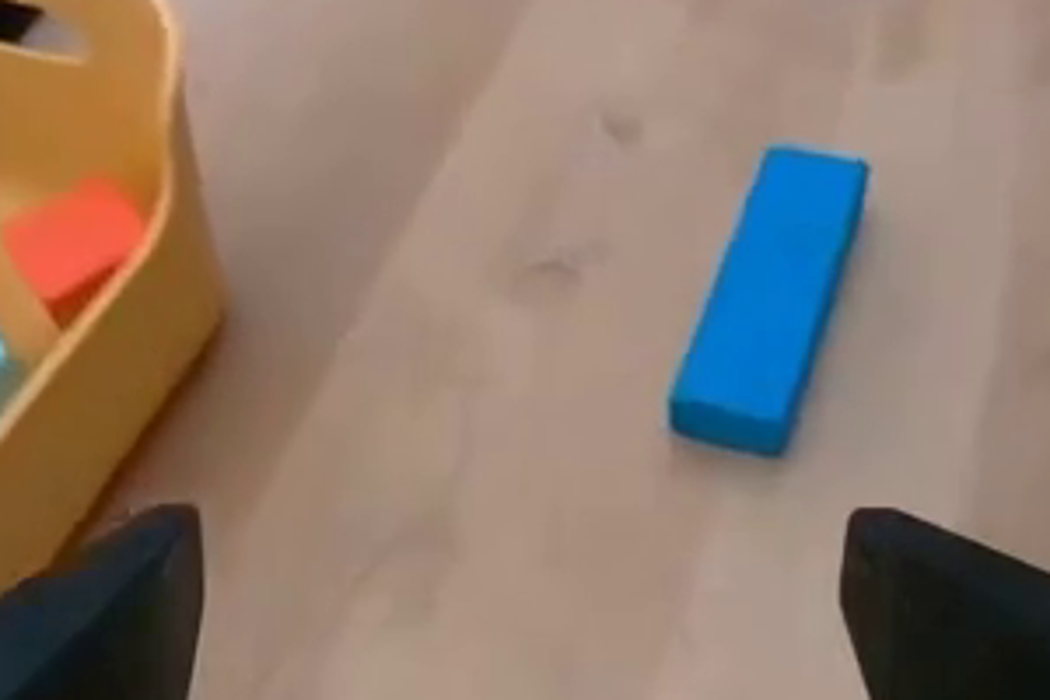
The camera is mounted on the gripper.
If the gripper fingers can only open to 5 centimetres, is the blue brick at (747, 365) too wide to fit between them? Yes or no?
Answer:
no
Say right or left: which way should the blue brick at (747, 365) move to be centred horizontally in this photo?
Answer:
left
